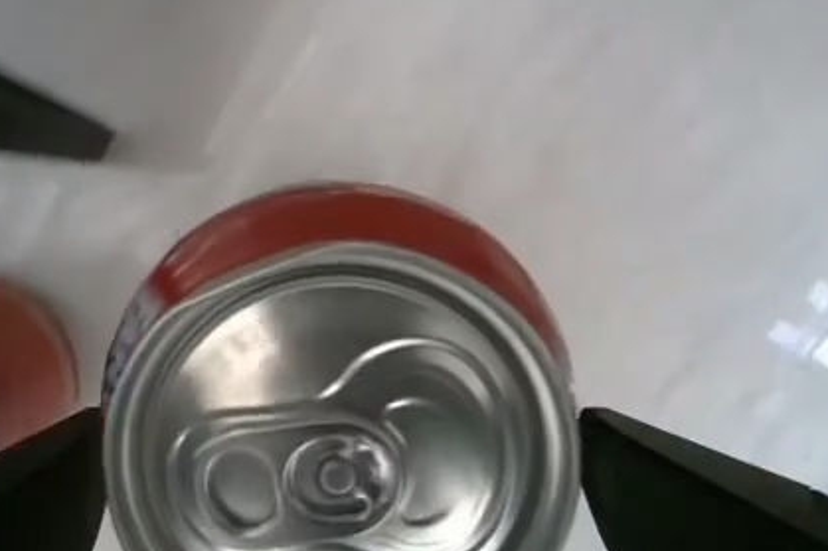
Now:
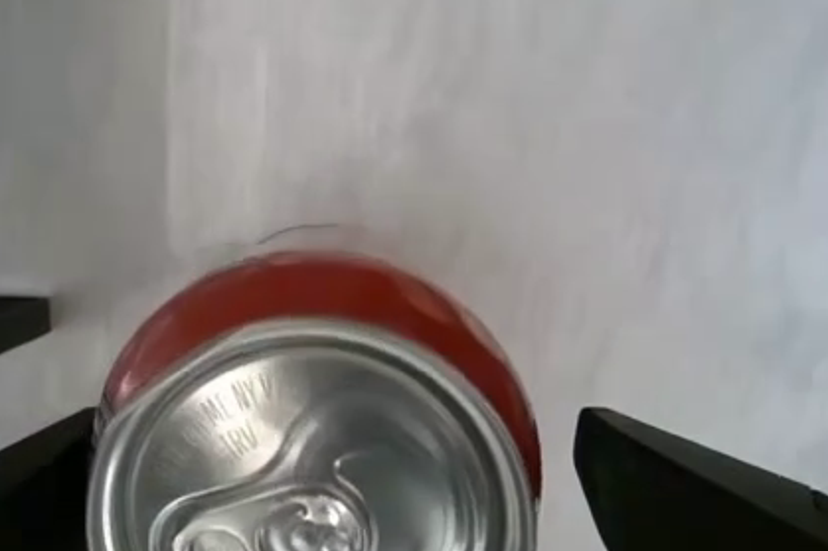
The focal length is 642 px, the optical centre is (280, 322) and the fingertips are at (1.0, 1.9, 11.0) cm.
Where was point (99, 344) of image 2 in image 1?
[140, 198]
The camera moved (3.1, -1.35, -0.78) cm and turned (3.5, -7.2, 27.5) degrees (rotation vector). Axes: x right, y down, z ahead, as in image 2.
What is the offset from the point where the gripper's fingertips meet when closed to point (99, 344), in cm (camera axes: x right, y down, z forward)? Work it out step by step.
Same point in image 1: (140, 198)
Lens distortion: small
Without the rotation = (140, 198) rotated by (-3.5, 7.2, -27.5) degrees = (190, 297)
Parallax in x = 190 - 99 = 91 px
Pixels from centre = 190 - 280 = -90 px
Depth = (focal length × move right - pixels from centre × move ahead) / parallax = (642 × 3.1 - (-90) × (-0.78)) / 91 = (1990.2 - 70.2) / 91 = 1920 / 91 = 21.1 cm
Right of the camera = (x - centre x) × depth / focal length = (99 - 280) × 21.1 / 642 = -5.9 cm
Down from the camera = (y - centre y) × depth / focal length = (344 - 322) × 21.1 / 642 = 0.7 cm
Offset = (right, down, depth) - fingertips = (-5.9, 0.7, 21.1) - (1.0, 1.9, 11.0) = (-6.9, -1.2, 10.1) cm
Between the fingers? no
